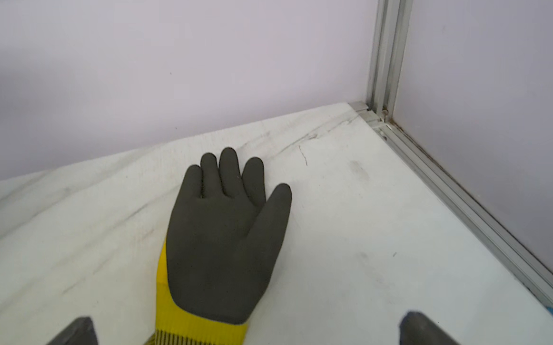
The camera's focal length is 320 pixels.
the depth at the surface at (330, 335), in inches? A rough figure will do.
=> approx. 10 in
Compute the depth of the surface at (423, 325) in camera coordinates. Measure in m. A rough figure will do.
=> approx. 0.09 m
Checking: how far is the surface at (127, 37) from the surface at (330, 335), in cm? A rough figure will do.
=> approx. 36 cm
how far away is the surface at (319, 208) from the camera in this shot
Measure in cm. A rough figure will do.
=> approx. 34 cm
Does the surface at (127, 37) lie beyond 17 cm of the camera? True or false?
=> true
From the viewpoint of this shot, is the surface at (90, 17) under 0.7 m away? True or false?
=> true
